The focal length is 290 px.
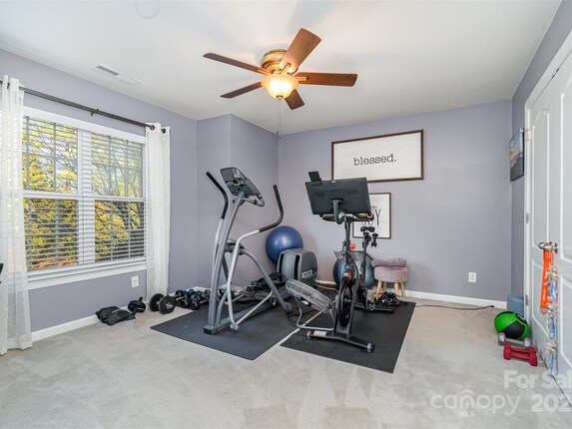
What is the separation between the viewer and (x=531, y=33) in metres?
2.33

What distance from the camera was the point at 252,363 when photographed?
2.28m

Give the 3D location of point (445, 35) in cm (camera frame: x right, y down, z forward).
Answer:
(130, -146, 236)

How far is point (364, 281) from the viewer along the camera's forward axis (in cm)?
383

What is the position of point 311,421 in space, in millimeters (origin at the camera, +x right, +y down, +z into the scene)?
(146, 1167, 1641)

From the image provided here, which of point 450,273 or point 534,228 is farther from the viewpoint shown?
point 450,273

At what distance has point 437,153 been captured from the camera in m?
4.05

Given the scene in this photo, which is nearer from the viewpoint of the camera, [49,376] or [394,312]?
[49,376]

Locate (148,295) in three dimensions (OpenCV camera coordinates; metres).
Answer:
(-1.70, 1.01, 3.61)

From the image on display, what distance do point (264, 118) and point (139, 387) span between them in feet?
12.0

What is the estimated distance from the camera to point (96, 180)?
3.25 m

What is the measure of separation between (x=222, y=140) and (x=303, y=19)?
94.4 inches

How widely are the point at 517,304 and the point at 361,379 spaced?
195 centimetres

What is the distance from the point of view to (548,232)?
2195 mm

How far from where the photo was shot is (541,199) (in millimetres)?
2368

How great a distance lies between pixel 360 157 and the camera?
456 centimetres

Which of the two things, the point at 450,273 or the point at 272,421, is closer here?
the point at 272,421

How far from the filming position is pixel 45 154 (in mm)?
2832

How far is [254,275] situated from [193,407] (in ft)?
9.37

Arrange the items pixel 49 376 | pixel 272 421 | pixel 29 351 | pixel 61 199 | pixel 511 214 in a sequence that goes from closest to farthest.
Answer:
pixel 272 421, pixel 49 376, pixel 29 351, pixel 61 199, pixel 511 214

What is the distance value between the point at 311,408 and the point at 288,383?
29cm

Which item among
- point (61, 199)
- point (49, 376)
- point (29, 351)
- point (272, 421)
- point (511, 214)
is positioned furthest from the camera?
point (511, 214)

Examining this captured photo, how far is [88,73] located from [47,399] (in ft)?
9.54
